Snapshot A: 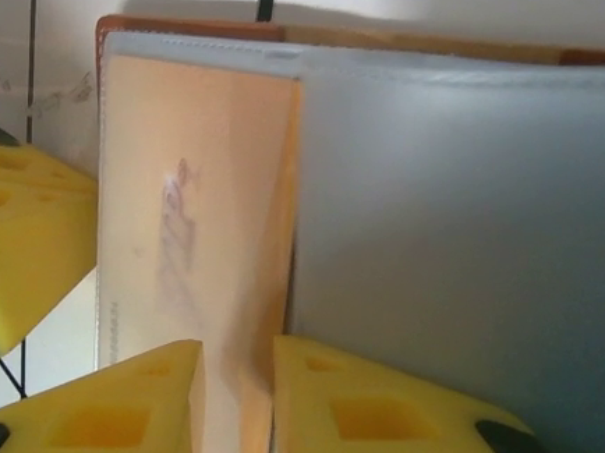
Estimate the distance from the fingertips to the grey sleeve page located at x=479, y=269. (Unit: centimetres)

About 4.5 cm.

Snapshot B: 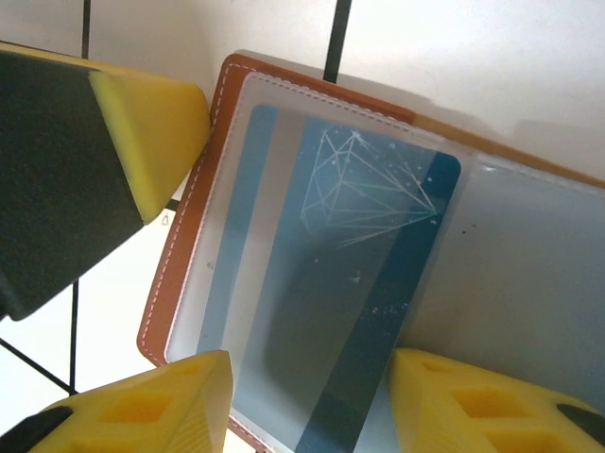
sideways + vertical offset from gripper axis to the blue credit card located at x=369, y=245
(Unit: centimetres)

1.3 cm right, 3.1 cm up.

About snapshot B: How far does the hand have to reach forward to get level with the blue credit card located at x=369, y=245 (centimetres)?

About 0.7 cm.

